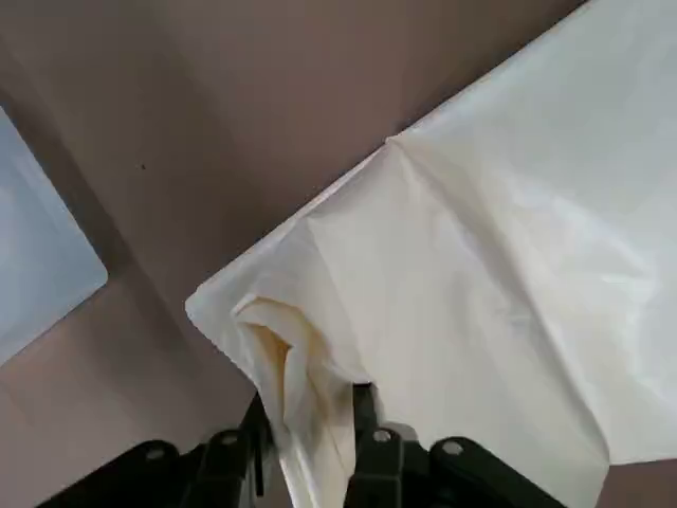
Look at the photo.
The camera sees pixel [102, 176] at a depth of 35.8 cm.
Going straight from pixel [128, 57] to pixel [660, 271] covers 38.7 cm.
Pixel [622, 250] is at a depth of 22.5 cm.
